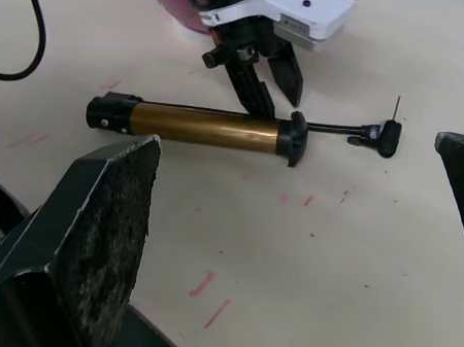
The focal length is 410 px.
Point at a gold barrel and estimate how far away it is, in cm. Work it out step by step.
Location: (178, 124)
Endpoints: (130, 117), (277, 136)
Apparent size = √((277 − 130)² + (136 − 117)²) = 148 px
Real size ≈ 12.4 cm
Distance = focal length × real size ÷ apparent size = 410 × 12.4 ÷ 148 = 34.4 cm
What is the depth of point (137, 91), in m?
0.392
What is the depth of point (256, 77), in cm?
33.5
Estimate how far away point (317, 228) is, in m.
0.294
